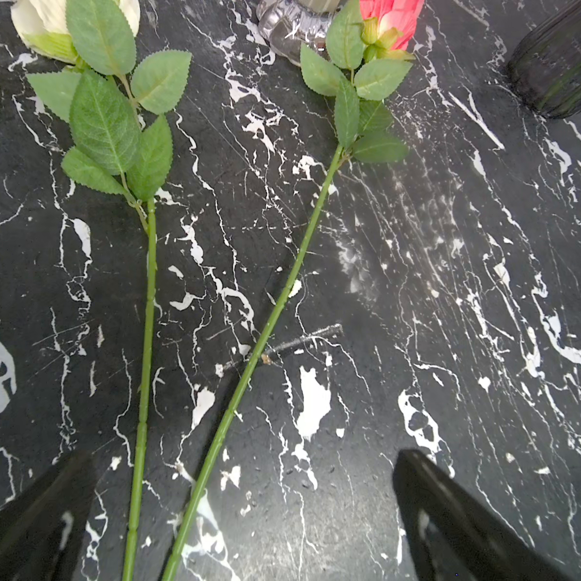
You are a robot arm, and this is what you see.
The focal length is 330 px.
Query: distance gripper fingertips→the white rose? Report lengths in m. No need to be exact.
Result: 0.27 meters
